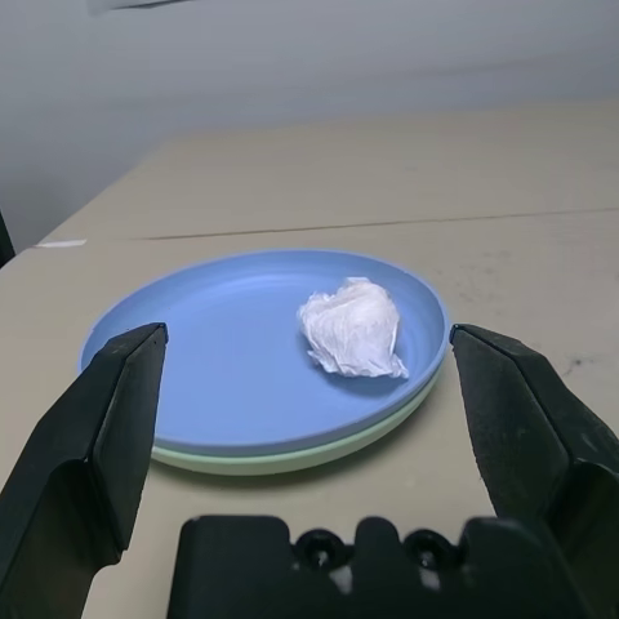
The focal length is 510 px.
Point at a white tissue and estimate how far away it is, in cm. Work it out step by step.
Pixel: (348, 325)
Opposite edges: (307, 338), (397, 324)
Apparent span = √((397 - 307)² + (338 - 324)²) = 91 px
True span ≈ 4.5 cm
Distance from the camera = focal length × true span / apparent span = 510 × 4.5 / 91 = 25.2 cm
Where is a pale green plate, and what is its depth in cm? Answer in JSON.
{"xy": [280, 463], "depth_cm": 20.3}
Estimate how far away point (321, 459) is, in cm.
20.5
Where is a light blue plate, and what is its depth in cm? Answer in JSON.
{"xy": [245, 392], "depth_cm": 26.6}
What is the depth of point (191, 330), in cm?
32.7
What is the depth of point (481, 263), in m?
0.391
